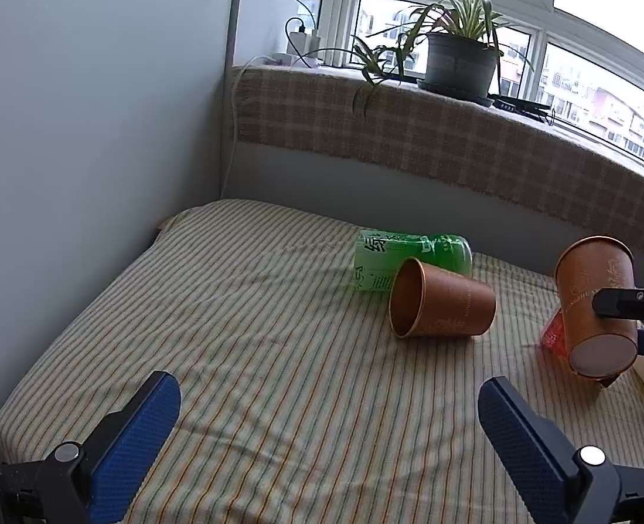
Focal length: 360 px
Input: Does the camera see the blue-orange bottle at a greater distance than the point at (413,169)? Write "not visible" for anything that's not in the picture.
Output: not visible
Input: checking depth order, the point at (528,226) or the point at (356,271) nearer the camera?
Output: The point at (356,271).
Input: how far apart the green can @ (387,260) and the point at (241,338)
Roughly is fine. Write "not visible" for anything that's not in the picture.
Output: 15 centimeters.
Input: Depth comparison between the potted plant @ (459,58) and the point at (630,354): which is farther? Write "not visible" for anything that's not in the picture.
Output: The potted plant @ (459,58).
